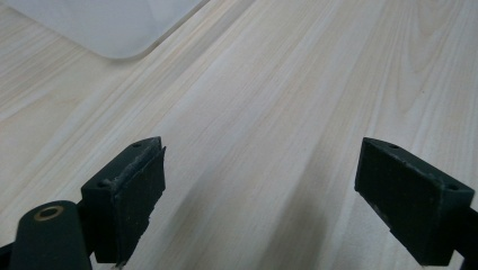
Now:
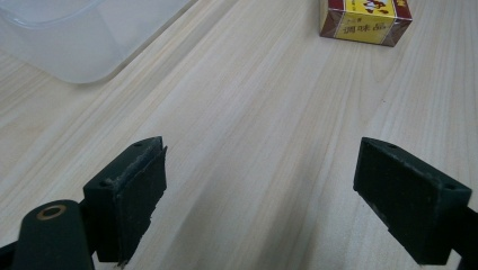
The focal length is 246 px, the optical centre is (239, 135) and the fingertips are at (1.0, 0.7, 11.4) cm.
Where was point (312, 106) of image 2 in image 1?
[349, 93]
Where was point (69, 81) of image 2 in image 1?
[104, 55]
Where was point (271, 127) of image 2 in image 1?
[306, 112]
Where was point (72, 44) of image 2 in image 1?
[115, 15]
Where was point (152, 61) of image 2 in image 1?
[186, 40]
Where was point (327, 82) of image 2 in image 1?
[364, 70]
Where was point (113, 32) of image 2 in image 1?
[152, 6]
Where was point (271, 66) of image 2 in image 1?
[306, 51]
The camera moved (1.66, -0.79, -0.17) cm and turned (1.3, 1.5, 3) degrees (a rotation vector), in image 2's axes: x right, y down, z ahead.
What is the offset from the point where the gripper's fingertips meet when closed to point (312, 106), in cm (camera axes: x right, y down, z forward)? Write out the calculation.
Same point in image 1: (349, 93)
Lens distortion: small
Without the rotation = (349, 93) rotated by (-1.3, -1.5, -3) degrees = (339, 94)
Disparity in x = 339 − 312 = 27 px
Pixels from centre = 339 − 239 = 100 px
Depth = (focal length × move right − pixels from centre × move ahead) / disparity = (246 × 1.66 − 100 × (-0.17)) / 27 = (408.36 − (-17)) / 27 = 425.36 / 27 = 15.8 cm
Right of the camera = (x − centre x) × depth / focal length = (312 − 239) × 15.8 / 246 = 4.7 cm
Down from the camera = (y − centre y) × depth / focal length = (106 − 135) × 15.8 / 246 = -1.9 cm
Offset = (right, down, depth) − fingertips = (4.7, -1.9, 15.8) − (1.0, 0.7, 11.4) = (3.7, -2.6, 4.4) cm
Is that point where the fingertips would close? no
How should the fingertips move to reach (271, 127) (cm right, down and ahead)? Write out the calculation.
Same point in image 1: (306, 112)
Lens distortion: small
Without the rotation = (306, 112) rotated by (-1.3, -1.5, -3) degrees = (298, 114)
Disparity in x = 298 − 271 = 27 px
Pixels from centre = 298 − 239 = 59 px
Depth = (focal length × move right − pixels from centre × move ahead) / disparity = (246 × 1.66 − 59 × (-0.17)) / 27 = (408.36 − (-10.03)) / 27 = 418.39 / 27 = 15.5 cm
Right of the camera = (x − centre x) × depth / focal length = (271 − 239) × 15.5 / 246 = 2.0 cm
Down from the camera = (y − centre y) × depth / focal length = (127 − 135) × 15.5 / 246 = -0.5 cm
Offset = (right, down, depth) − fingertips = (2.0, -0.5, 15.5) − (1.0, 0.7, 11.4) = (1.0, -1.2, 4.1) cm
Is that point where the fingertips would close? no
